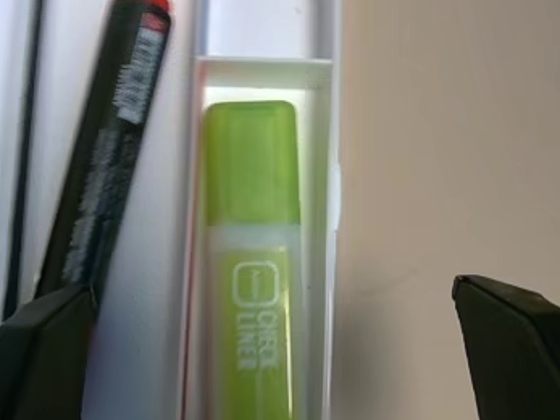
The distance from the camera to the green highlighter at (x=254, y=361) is 6.2 inches.
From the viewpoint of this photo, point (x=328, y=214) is 7.1 inches away.
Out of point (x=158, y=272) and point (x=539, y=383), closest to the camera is point (x=539, y=383).
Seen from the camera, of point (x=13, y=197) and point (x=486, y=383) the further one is point (x=13, y=197).
